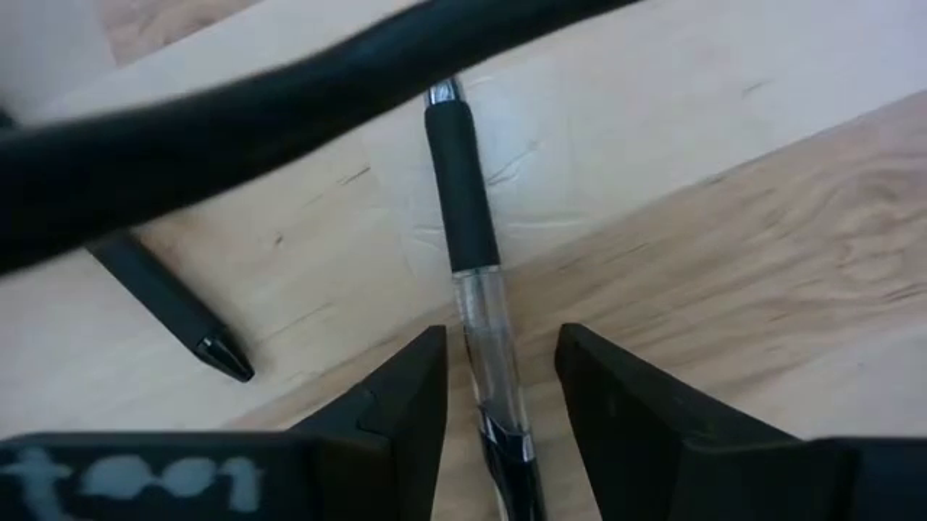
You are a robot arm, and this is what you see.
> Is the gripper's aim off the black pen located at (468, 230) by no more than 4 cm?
Yes
